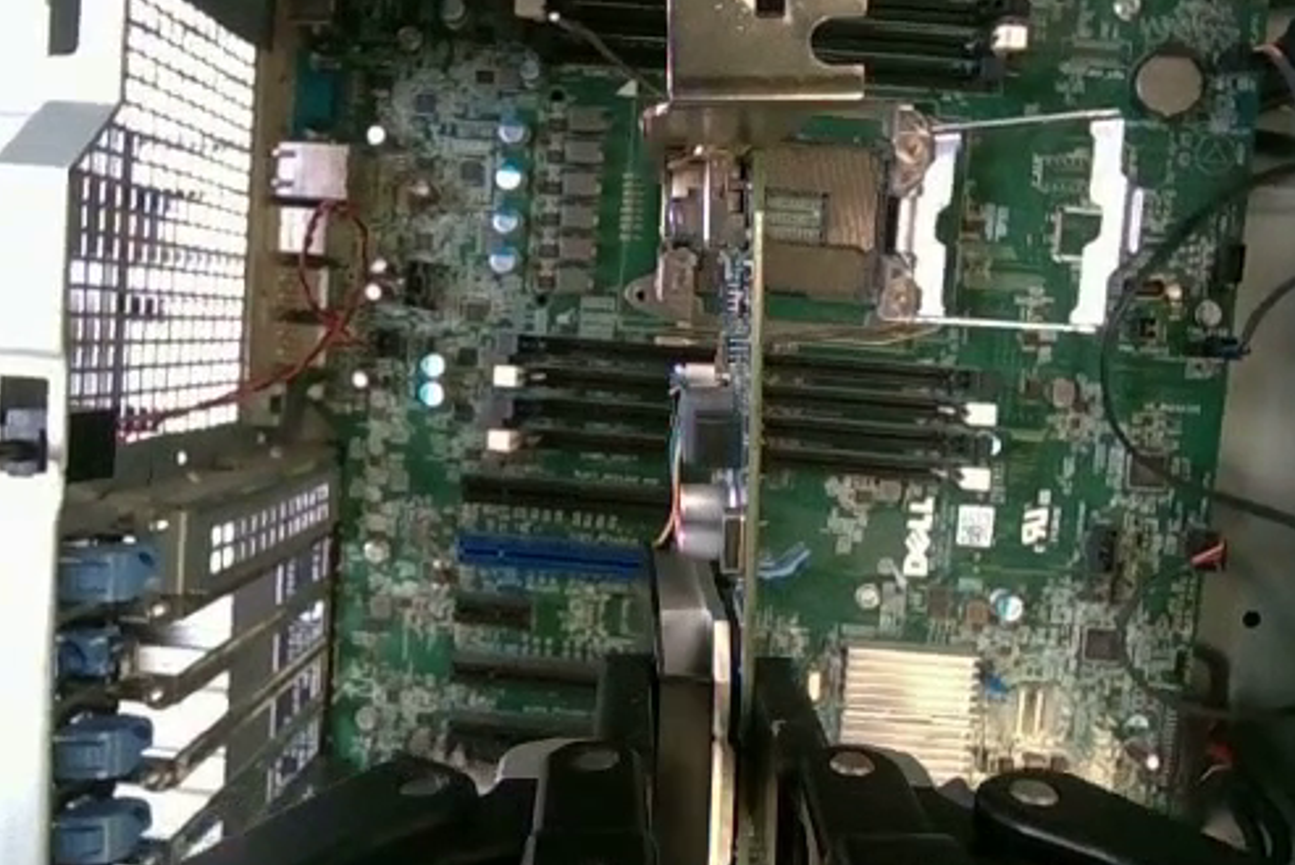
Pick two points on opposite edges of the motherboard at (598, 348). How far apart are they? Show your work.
True span ≈ 25.7 cm
Endpoints: (288, 334), (1093, 371)
Span in pixels = sqrt((1093 - 288)^2 + (371 - 334)^2) = 806 px
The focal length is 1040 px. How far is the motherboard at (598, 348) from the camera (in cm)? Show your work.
Depth = focal length * true span / span in pixels = 1040 * 25.7 / 806 = 33.2 cm
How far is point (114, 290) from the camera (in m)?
0.22
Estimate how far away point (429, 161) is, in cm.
33.8
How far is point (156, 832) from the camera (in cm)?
24.7
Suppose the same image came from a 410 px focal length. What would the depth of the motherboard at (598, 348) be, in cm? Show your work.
Depth = focal length * true span / span in pixels = 410 * 25.7 / 806 = 13.1 cm
